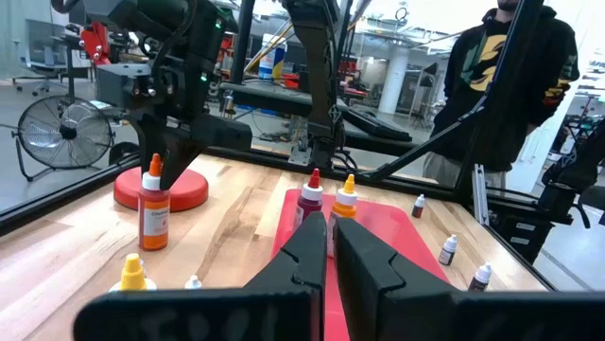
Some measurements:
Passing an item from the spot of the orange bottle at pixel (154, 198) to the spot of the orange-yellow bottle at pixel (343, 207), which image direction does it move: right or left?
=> Right.
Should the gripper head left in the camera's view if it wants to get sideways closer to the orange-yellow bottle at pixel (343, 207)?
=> No.
